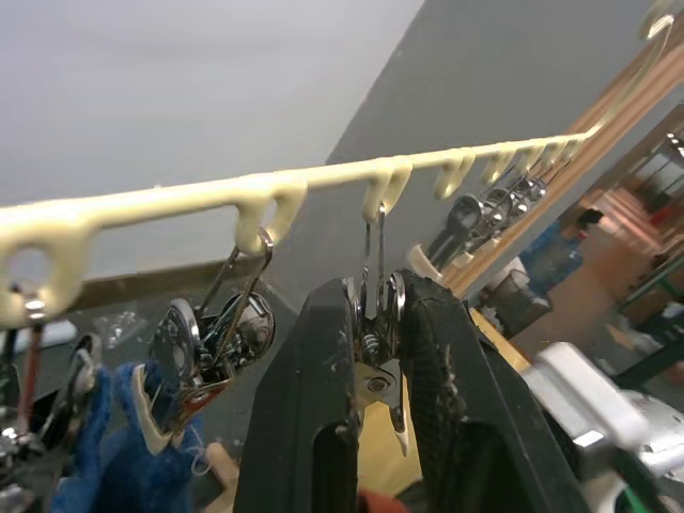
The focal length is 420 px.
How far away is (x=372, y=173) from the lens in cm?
8.9

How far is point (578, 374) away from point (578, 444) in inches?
1.02

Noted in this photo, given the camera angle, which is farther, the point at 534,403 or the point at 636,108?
the point at 636,108

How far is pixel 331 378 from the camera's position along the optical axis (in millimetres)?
65

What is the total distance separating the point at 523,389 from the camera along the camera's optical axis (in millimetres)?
66

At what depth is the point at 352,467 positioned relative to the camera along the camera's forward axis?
0.060m

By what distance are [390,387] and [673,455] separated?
202mm

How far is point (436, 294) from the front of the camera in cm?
8.7

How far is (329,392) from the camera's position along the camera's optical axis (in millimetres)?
63

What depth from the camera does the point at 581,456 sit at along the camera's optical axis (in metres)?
0.152

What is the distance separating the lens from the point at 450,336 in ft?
0.242

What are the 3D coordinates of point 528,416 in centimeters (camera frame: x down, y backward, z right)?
(2.5, -6.2, 2.8)

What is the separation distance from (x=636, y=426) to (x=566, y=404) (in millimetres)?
23

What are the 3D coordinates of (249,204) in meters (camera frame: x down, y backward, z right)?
(-0.007, -0.070, -0.015)

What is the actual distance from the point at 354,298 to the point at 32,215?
58 mm

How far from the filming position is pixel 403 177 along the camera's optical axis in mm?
97

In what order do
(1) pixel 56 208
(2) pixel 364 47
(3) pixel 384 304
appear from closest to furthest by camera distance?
(1) pixel 56 208 → (3) pixel 384 304 → (2) pixel 364 47

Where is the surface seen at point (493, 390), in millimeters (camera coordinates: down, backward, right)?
(22, -64, 23)

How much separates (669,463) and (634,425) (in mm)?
103

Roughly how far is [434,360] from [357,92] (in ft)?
3.196

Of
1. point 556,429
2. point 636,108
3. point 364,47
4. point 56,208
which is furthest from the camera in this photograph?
point 364,47

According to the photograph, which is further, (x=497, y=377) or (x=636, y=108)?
(x=636, y=108)

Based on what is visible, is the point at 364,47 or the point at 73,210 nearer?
the point at 73,210
